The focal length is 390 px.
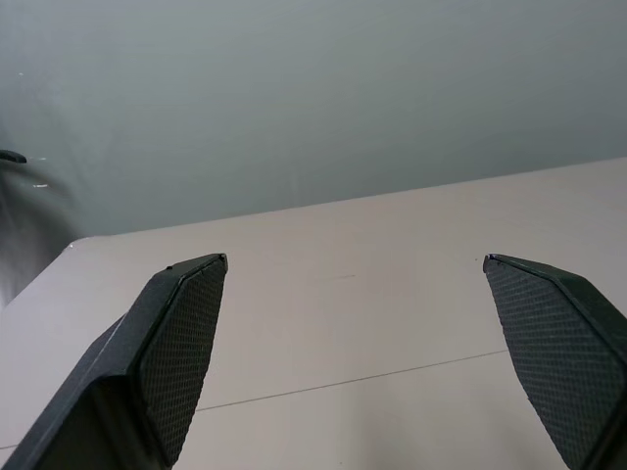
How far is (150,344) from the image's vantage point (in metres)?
0.06

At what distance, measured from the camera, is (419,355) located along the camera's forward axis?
0.33 metres

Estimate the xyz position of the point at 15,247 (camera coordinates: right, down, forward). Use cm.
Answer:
(-68.9, 2.4, 87.4)

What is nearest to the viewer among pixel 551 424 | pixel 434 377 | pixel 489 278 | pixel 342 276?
pixel 551 424

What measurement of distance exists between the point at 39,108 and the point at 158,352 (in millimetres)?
939

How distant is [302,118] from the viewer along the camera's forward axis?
2.636 ft

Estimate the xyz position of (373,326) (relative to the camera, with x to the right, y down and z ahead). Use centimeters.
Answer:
(5.7, 8.7, 37.3)

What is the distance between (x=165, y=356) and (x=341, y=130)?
79.5 centimetres

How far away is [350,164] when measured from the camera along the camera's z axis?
84.5cm

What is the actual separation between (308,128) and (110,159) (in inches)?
16.86

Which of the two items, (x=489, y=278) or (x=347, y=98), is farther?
(x=347, y=98)

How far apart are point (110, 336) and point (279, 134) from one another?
78.5 centimetres

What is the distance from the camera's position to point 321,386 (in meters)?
0.31

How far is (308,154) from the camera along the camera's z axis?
2.728 feet

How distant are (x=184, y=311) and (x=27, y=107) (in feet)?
3.10

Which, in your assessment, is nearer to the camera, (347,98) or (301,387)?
(301,387)

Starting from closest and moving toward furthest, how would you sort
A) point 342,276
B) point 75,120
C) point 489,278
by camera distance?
point 489,278 < point 342,276 < point 75,120

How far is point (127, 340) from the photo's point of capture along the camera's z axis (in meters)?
0.06

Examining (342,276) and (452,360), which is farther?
(342,276)

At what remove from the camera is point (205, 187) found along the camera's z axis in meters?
0.85

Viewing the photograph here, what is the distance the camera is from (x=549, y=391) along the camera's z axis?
0.08 m

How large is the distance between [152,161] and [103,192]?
0.14 meters

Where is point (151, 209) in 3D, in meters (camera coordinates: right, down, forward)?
(-0.367, -0.062, 0.864)
